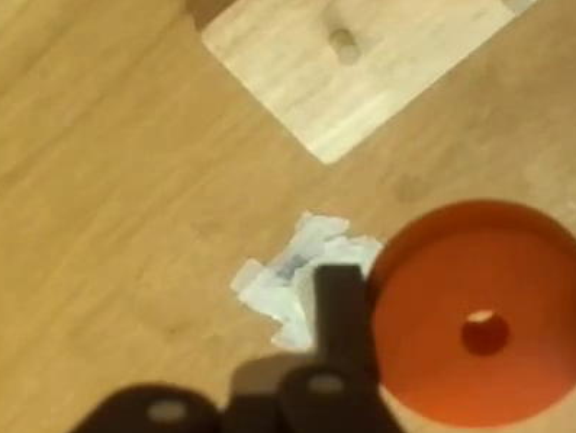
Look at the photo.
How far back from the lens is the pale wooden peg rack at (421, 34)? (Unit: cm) 28 centimetres
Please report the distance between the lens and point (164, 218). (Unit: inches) 12 inches
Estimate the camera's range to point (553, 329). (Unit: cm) 16 centimetres
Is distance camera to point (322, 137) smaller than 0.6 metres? Yep
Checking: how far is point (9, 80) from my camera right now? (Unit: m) 0.28 metres
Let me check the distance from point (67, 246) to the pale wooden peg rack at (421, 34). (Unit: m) 0.12 metres
